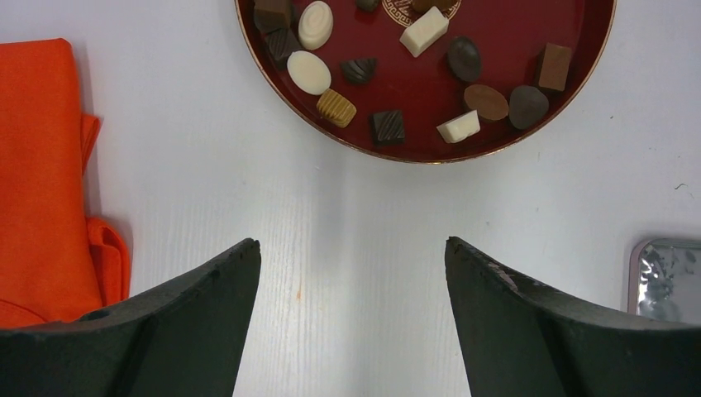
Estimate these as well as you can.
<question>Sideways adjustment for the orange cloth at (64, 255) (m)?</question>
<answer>Left 0.220 meters</answer>
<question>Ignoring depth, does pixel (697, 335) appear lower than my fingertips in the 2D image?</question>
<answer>Yes</answer>
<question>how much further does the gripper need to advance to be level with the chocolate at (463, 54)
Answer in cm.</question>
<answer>18.5 centimeters</answer>
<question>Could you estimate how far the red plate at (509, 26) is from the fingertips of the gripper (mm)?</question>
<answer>256 millimeters</answer>
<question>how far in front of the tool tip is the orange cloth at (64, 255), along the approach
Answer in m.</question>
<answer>0.059 meters</answer>
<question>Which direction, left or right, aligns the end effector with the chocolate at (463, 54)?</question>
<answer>Right</answer>
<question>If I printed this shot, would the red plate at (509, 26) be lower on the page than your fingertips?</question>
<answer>No</answer>
